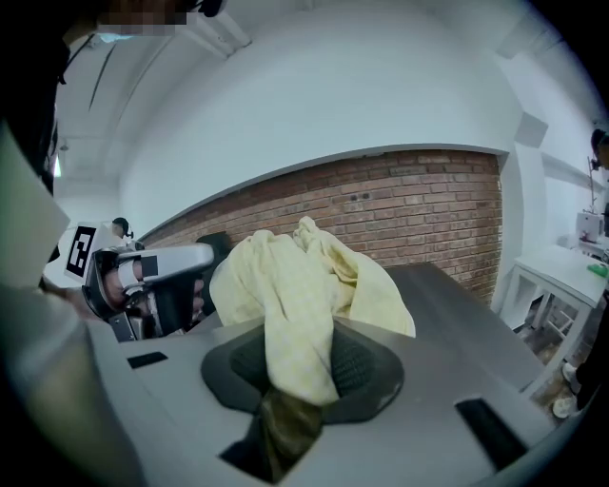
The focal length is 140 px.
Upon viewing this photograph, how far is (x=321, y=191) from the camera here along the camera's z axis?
31.64 inches

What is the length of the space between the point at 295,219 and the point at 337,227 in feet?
0.860

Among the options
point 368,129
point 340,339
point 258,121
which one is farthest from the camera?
point 258,121

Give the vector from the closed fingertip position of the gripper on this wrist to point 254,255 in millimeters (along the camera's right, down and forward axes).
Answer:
(-37, -44, 13)

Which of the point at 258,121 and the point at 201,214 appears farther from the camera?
the point at 201,214

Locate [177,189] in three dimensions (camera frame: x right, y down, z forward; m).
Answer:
(-1.108, -0.482, 0.955)

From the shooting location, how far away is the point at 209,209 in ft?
3.459

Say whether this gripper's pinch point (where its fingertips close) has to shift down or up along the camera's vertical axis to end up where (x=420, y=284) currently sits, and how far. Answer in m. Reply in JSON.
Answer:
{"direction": "down", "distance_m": 0.126}

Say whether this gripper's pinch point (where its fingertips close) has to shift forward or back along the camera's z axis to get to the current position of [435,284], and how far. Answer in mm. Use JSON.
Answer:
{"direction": "forward", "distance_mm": 389}

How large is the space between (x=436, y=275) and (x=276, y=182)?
1.046m

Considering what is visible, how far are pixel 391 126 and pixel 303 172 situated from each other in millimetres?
538

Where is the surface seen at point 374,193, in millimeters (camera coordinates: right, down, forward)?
(384, -287, 727)

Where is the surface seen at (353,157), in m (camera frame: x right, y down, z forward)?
(0.270, -0.492, 0.709)

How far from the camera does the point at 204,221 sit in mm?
1100

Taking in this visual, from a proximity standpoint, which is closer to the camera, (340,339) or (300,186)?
(340,339)

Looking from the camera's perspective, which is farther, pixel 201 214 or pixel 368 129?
pixel 201 214

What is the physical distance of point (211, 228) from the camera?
109.3 centimetres

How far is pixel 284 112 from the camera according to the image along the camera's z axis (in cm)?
62.6

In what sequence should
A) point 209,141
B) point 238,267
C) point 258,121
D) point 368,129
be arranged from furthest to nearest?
point 209,141 → point 258,121 → point 368,129 → point 238,267

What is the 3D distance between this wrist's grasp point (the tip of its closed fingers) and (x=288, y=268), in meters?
0.035

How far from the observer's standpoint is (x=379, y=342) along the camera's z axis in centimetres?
6.1

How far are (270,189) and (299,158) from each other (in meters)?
0.299

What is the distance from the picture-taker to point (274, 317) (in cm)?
9.3

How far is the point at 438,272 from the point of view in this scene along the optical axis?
0.578 meters

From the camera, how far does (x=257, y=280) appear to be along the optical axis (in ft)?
0.352

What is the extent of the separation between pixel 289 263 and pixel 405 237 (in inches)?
33.61

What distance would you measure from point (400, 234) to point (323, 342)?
2.773ft
